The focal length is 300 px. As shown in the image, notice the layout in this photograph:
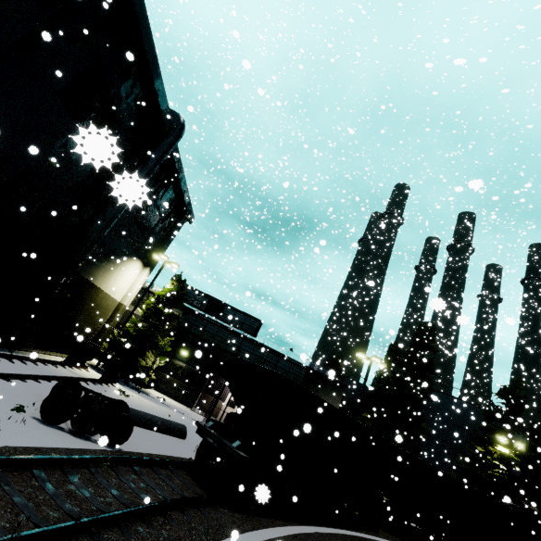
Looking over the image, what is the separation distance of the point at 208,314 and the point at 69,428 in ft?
74.6

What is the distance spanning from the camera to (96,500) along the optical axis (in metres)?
6.46

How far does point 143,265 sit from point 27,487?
2224 cm

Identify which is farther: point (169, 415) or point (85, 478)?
point (169, 415)

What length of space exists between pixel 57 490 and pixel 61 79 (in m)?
14.4

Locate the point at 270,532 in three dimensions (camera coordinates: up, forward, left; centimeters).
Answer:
(-838, 982, 4)

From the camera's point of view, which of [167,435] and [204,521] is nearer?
[204,521]

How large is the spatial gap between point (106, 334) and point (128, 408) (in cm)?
1504

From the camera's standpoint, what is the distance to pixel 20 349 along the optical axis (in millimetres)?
16095

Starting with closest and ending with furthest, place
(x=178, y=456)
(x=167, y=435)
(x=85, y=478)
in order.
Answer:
(x=85, y=478) → (x=178, y=456) → (x=167, y=435)

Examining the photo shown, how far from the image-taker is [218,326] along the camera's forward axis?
95.5 feet

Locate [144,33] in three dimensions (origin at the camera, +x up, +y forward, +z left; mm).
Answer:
(11187, 13472, 5990)

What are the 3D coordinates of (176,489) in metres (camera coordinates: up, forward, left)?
(-6.49, 8.98, 2.81)

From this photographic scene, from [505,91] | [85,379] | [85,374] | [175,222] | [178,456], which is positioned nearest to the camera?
[505,91]

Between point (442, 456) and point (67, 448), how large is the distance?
40056mm

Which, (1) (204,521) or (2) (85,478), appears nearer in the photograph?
(2) (85,478)

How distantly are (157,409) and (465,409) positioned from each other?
118 feet

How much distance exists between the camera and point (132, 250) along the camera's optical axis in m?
23.4

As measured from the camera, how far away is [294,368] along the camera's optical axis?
28.8 metres

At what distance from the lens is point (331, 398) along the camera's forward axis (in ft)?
92.1

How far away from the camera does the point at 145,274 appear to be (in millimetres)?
26628

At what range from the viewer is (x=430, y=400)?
3506cm

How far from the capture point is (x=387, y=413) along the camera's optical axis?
29.8 metres
